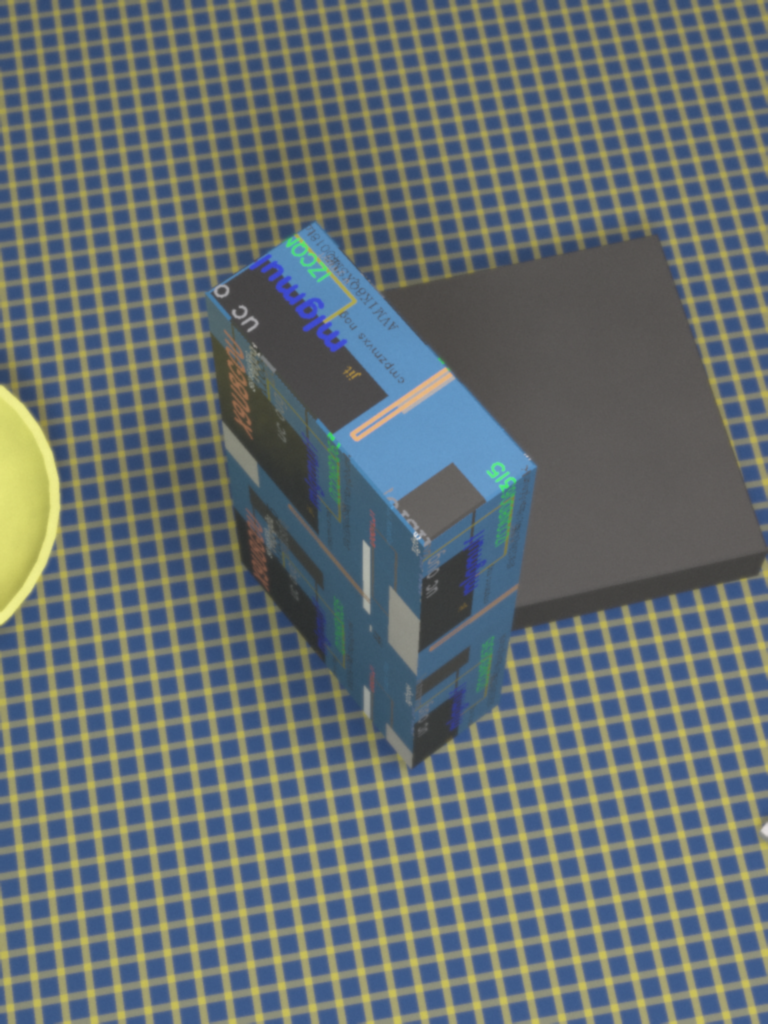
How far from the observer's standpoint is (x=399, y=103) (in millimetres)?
792

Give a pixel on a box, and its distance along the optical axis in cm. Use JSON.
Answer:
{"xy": [369, 490], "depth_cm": 53.7}

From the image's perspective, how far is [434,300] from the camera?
73.1 cm

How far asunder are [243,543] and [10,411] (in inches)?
3.44

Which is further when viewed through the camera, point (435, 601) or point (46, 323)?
point (46, 323)

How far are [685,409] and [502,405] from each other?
61 millimetres

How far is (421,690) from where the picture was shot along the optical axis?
62.1cm

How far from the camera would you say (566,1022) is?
0.65 m

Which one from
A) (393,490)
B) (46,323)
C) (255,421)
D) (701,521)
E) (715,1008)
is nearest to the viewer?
(393,490)

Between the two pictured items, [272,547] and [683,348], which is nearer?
[272,547]

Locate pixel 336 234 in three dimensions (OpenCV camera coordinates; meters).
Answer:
(-0.017, -0.099, 0.768)

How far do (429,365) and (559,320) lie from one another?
0.19 metres

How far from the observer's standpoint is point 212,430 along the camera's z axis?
2.410 feet

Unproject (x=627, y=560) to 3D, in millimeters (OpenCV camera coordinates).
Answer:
(78, 16, 691)

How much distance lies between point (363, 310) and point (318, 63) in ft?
0.89

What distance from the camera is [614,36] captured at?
806 mm

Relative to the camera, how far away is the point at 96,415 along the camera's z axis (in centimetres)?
73.7

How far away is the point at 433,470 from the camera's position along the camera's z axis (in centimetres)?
53.5
